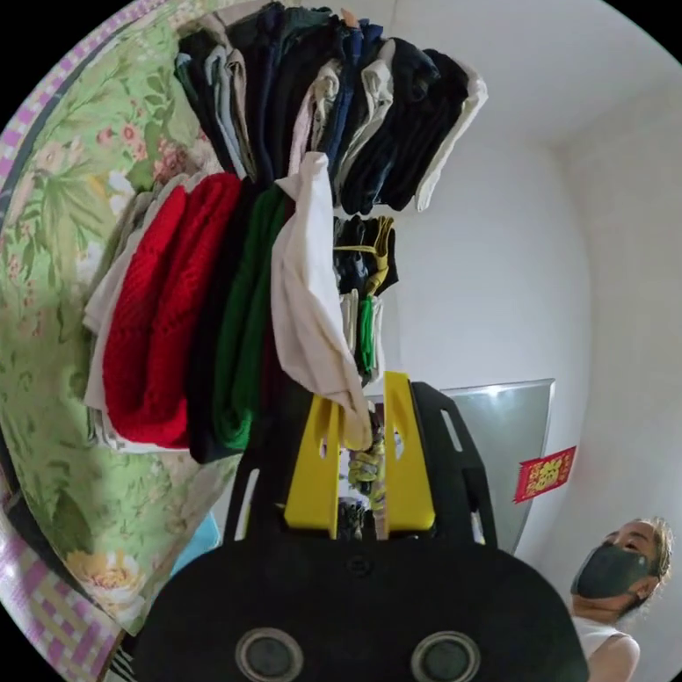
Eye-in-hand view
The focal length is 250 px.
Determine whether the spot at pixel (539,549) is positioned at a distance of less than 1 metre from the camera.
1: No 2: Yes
1
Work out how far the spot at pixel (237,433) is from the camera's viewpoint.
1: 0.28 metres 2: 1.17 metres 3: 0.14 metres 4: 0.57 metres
3
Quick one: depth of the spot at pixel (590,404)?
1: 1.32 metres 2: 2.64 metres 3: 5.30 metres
1
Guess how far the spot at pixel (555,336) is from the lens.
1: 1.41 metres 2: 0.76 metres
1
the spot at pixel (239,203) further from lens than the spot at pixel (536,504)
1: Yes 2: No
2
